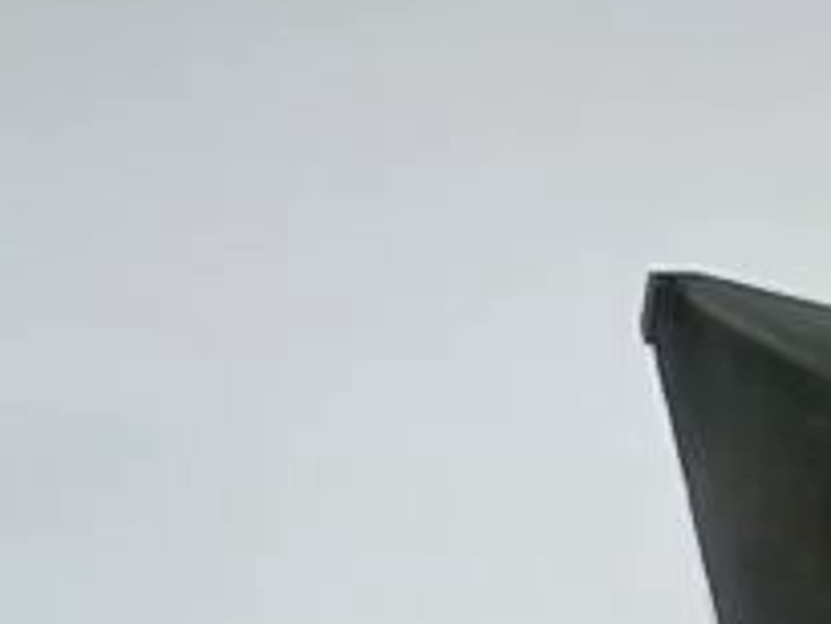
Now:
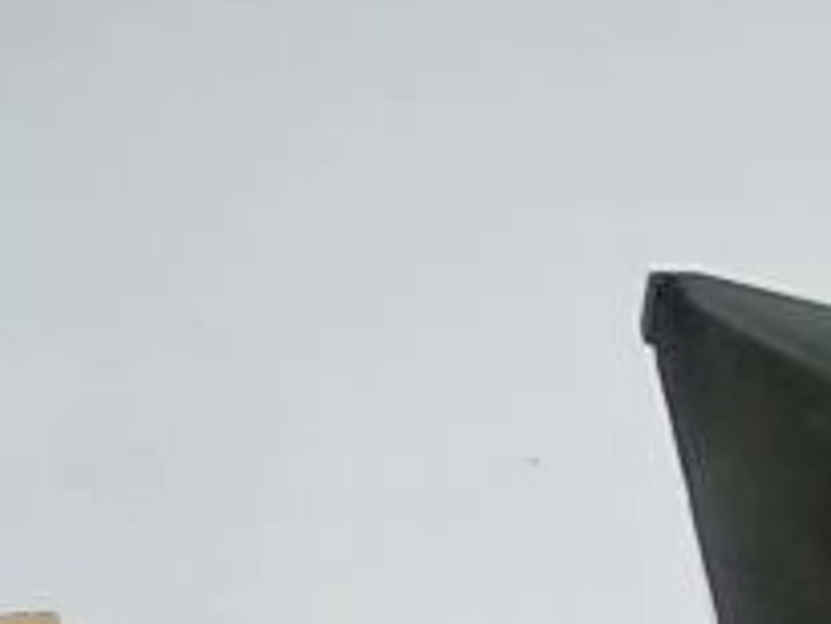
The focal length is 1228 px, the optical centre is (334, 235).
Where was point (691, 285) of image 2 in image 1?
on the gripper
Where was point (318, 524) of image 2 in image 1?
out of view
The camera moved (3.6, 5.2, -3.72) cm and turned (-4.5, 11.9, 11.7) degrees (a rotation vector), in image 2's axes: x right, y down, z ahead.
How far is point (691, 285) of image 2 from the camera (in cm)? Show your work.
In image 1: it moves with the camera, so can't triangulate
Estimated depth ≈ 9.5 cm
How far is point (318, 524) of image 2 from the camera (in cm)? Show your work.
In image 1: out of view, so can't triangulate
Estimated depth ≈ 17.5 cm
